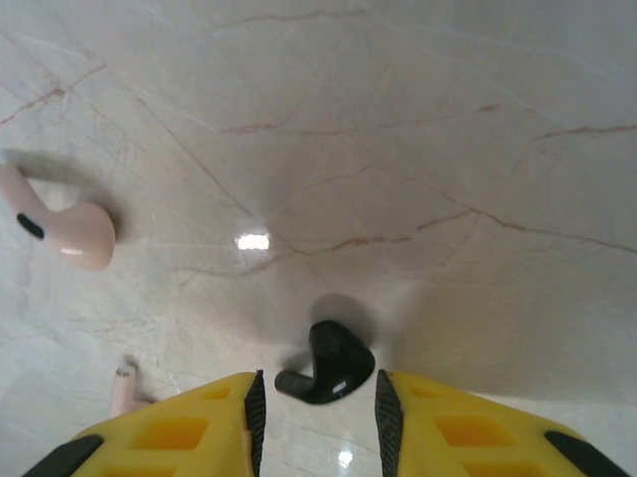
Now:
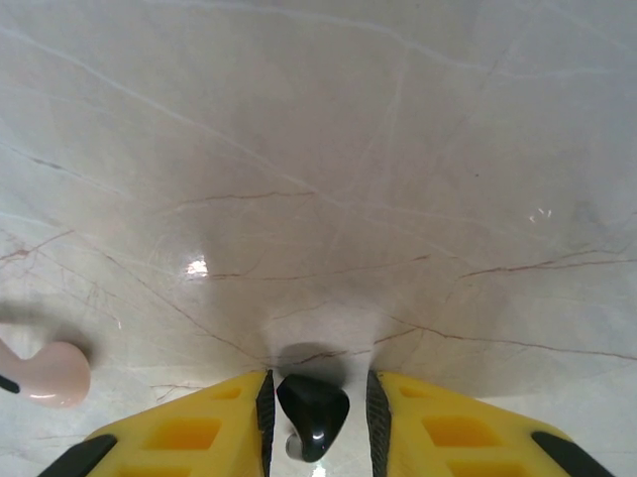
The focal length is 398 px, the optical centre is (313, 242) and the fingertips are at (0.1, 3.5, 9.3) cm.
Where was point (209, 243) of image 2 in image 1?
[243, 82]
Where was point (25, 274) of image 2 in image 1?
[60, 120]
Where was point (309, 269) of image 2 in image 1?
[351, 121]
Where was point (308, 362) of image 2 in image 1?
[340, 249]
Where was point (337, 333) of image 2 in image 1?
[376, 212]
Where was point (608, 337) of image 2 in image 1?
out of view
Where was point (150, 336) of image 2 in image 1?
[176, 204]
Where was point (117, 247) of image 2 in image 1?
[149, 87]
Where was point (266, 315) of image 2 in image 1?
[298, 182]
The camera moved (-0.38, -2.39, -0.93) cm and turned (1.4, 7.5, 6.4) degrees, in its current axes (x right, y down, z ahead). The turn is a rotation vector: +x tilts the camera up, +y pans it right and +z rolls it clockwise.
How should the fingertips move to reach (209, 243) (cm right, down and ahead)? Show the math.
Match in image 1: (243, 82)
Lens distortion: small
With the camera's turn undone = (243, 82) rotated by (-1.4, -7.5, -6.4) degrees = (171, 100)
Disparity in y = 100 - 243 = -143 px
Pixels from centre = 100 - 242 = -142 px
Depth = (focal length * move down - pixels from centre * move ahead) / disparity = (398 * (-2.39) - (-142) * (-0.93)) / (-143) = (-951.22 - 132.06) / (-143) = -1083.28 / (-143) = 7.6 cm
Right of the camera = (x - centre x) * depth / focal length = (209 - 313) * 7.6 / 398 = -2.0 cm
Down from the camera = (y - centre y) * depth / focal length = (243 - 242) * 7.6 / 398 = 0.0 cm
From the fingertips = (right, down, depth) - fingertips = (-2.0, 0.0, 7.6) - (0.1, 3.5, 9.3) = (-2.1, -3.5, -1.7) cm
Would the fingertips close on that exact spot? no
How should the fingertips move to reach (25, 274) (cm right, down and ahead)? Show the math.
Match in image 1: (60, 120)
Lens distortion: small
With the camera's turn undone = (60, 120) rotated by (-1.4, -7.5, -6.4) degrees = (-31, 153)
Disparity in y = 153 - 274 = -121 px
Pixels from centre = 153 - 242 = -89 px
Depth = (focal length * move down - pixels from centre * move ahead) / disparity = (398 * (-2.39) - (-89) * (-0.93)) / (-121) = (-951.22 - 82.77) / (-121) = -1033.99 / (-121) = 8.5 cm
Right of the camera = (x - centre x) * depth / focal length = (25 - 313) * 8.5 / 398 = -6.2 cm
Down from the camera = (y - centre y) * depth / focal length = (274 - 242) * 8.5 / 398 = 0.7 cm
From the fingertips = (right, down, depth) - fingertips = (-6.2, 0.7, 8.5) - (0.1, 3.5, 9.3) = (-6.3, -2.8, -0.8) cm
Would the fingertips close on that exact spot? no
